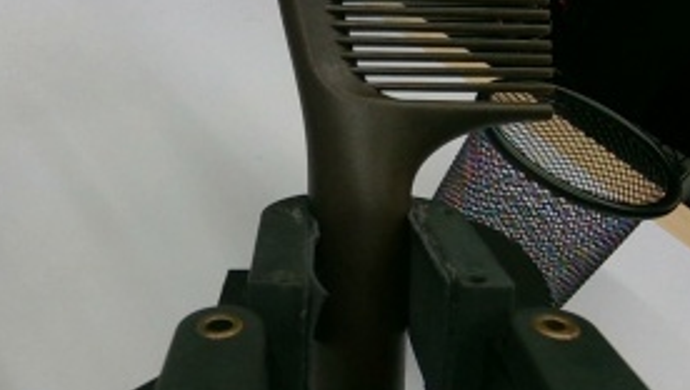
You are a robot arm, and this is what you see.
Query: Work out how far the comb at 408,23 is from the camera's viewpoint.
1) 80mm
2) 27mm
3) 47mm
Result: 1
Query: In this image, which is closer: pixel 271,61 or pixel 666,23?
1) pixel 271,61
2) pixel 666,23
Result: 1
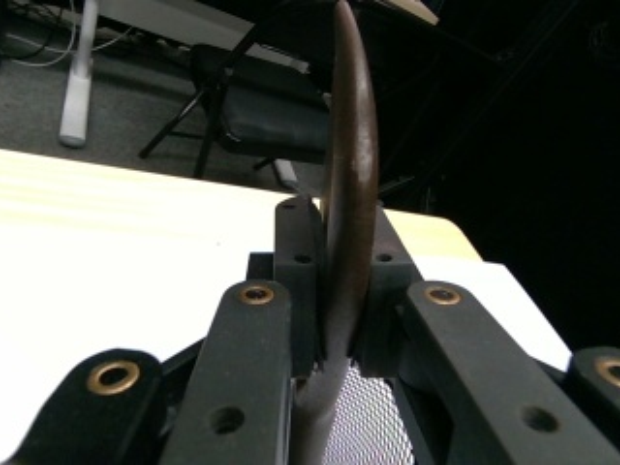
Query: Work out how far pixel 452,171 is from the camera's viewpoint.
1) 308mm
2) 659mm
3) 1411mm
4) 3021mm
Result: 3
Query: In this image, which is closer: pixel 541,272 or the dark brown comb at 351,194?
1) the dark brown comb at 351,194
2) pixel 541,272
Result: 1
